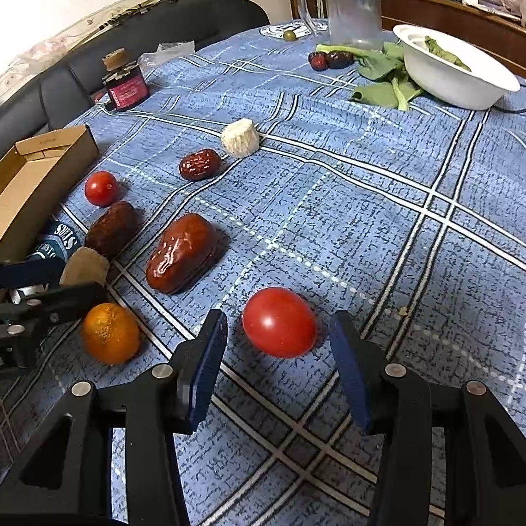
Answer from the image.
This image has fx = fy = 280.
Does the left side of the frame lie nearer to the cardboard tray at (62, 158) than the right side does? Yes.
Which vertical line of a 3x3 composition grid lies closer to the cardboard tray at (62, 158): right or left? Left.
